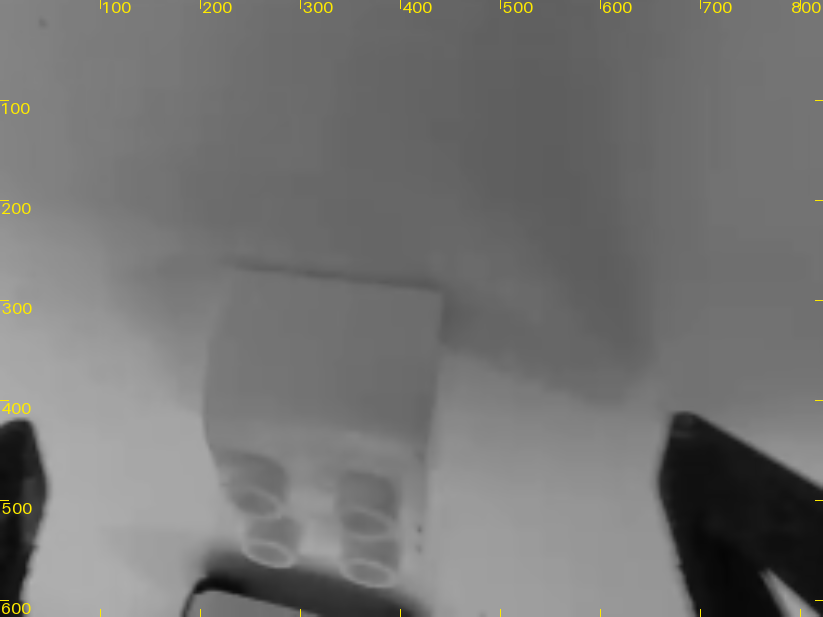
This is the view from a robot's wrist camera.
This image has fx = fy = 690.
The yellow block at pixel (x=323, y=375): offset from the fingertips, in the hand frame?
left: 0.004 m / up: 0.013 m / forward: 0.002 m
